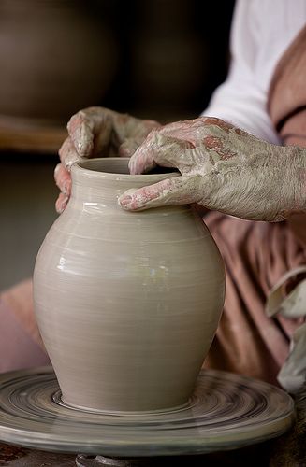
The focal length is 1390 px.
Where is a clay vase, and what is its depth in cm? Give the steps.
Position in the image: (125, 294)
Edge pixels: (114, 158), (137, 410)
Size in pixels = sqrt((137 - 114)^2 + (410 - 158)^2) = 253 px
Physical size ≈ 24.0 cm
Depth = focal length * physical size / size in pixels = 1390 * 24.0 / 253 = 131.9 cm
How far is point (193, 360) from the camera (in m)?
1.339
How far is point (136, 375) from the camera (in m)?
1.314
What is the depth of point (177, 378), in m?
1.333
